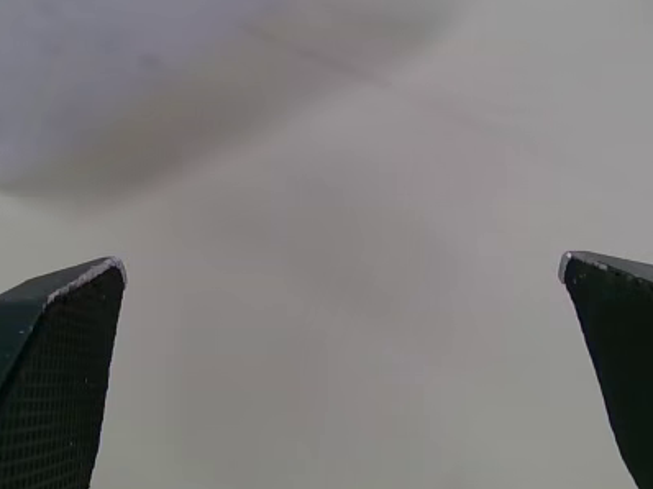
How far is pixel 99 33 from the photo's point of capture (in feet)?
0.79

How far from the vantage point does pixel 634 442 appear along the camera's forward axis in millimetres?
86

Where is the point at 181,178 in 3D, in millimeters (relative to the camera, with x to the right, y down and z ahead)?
(-55, -25, 241)

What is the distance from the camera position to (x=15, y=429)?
6.2 cm

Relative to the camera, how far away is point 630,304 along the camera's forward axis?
8.6cm

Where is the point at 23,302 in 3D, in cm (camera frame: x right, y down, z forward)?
(-3.4, 0.6, 7.0)

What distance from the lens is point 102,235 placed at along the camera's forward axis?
8.58 inches

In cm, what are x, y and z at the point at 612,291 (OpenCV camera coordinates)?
(3.9, 0.6, 9.1)

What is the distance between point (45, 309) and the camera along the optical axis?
0.07 meters

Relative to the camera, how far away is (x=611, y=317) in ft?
0.30

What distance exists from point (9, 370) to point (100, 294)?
29mm

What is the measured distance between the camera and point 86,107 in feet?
0.83

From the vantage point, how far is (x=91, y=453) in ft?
0.27
